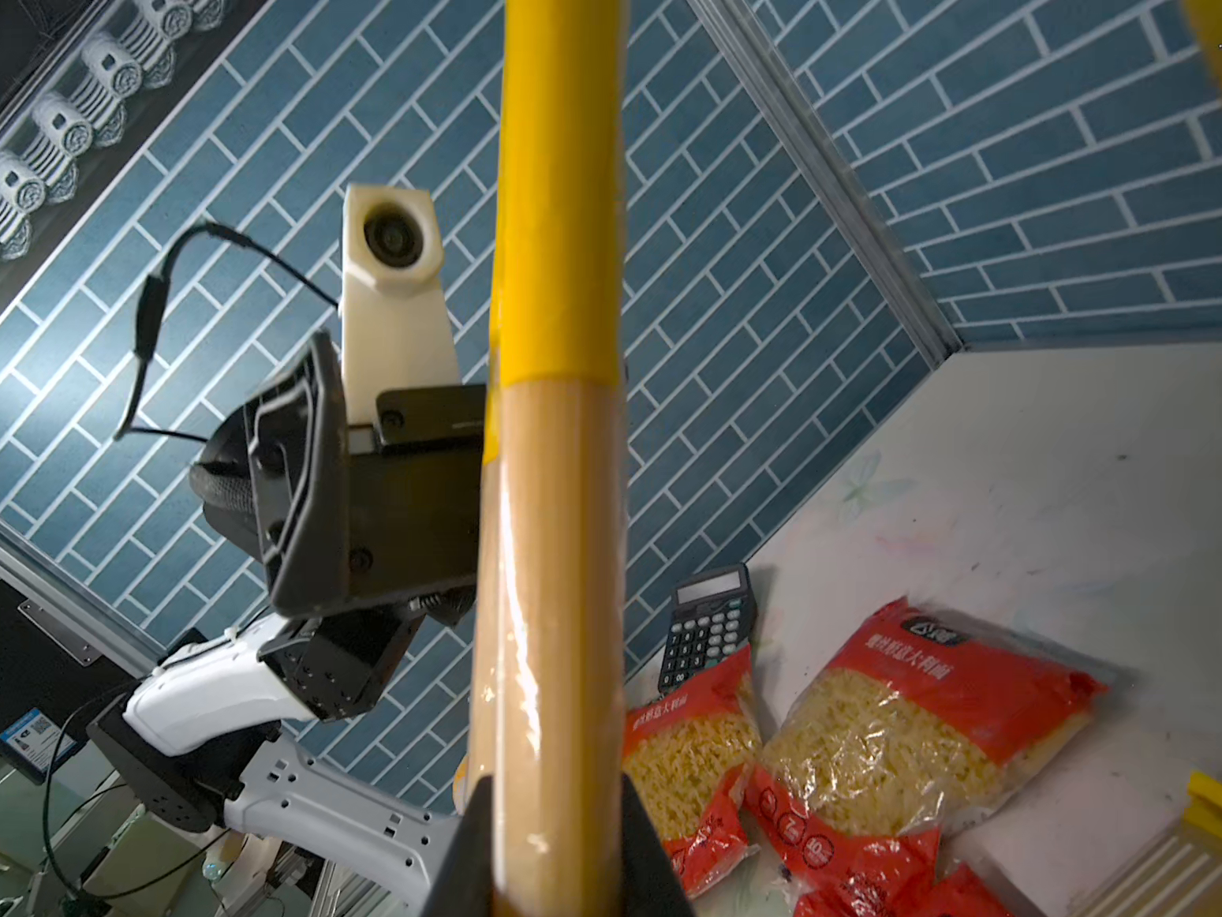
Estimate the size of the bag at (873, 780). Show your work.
True size ≈ 20.5 cm
Opposite edges: (791, 870), (1003, 642)
Apparent size = √((1003 - 791)² + (870 - 642)²) = 311 px
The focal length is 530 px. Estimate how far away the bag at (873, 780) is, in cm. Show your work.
Distance = focal length × true size / apparent size = 530 × 20.5 / 311 = 34.9 cm
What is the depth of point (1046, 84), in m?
0.444
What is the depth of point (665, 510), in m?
0.744
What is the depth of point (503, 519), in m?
0.063
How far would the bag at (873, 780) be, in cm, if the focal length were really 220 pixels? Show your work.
Distance = focal length × true size / apparent size = 220 × 20.5 / 311 = 14.5 cm
